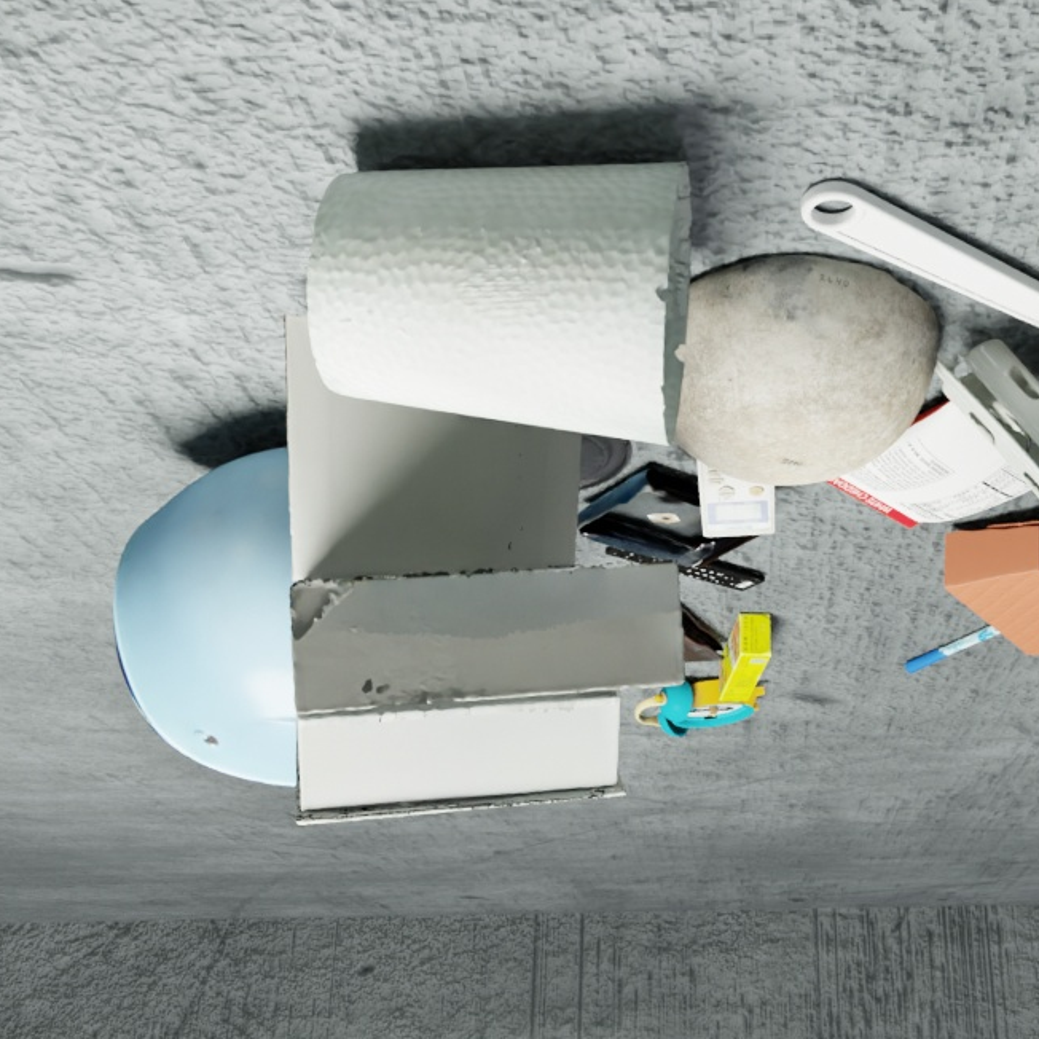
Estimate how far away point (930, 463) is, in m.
0.946
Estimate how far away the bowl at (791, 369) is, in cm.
83.1
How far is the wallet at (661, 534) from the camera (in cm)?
105.5
